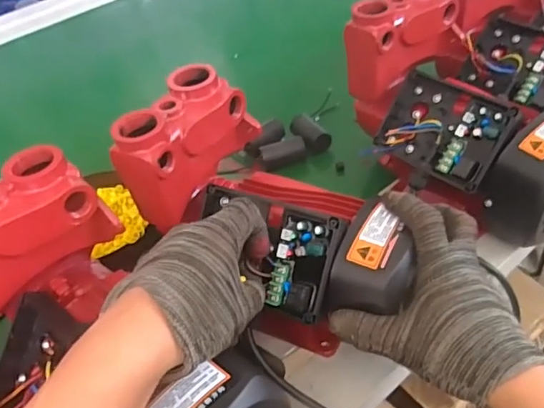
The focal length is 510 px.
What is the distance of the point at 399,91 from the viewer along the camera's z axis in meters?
0.528

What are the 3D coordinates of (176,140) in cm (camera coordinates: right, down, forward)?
(-7.4, -4.9, 40.3)

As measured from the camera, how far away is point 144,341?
0.869 ft

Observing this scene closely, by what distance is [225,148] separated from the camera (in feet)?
1.548

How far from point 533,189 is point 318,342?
0.233 meters

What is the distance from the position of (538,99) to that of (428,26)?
14.2 centimetres

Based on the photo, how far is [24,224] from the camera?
361 millimetres

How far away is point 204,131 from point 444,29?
284 mm

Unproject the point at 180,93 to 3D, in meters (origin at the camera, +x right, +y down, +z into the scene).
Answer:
(-0.074, -0.089, 0.424)

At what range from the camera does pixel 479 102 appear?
469mm

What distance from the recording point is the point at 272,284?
0.400 m

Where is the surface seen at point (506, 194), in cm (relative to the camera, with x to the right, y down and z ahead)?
(21.7, -0.8, 45.7)

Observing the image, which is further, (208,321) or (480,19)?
(480,19)

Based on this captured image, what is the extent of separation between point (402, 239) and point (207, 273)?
156 millimetres

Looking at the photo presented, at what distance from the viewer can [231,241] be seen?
1.103 feet

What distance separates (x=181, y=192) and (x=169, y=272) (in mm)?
140

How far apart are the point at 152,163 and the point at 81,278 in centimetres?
13.6

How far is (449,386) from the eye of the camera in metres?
0.329

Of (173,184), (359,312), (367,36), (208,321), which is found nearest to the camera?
(208,321)

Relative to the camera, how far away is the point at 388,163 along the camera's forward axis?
57.3 centimetres

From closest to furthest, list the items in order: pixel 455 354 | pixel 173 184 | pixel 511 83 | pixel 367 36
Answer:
1. pixel 455 354
2. pixel 173 184
3. pixel 367 36
4. pixel 511 83

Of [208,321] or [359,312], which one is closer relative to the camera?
[208,321]
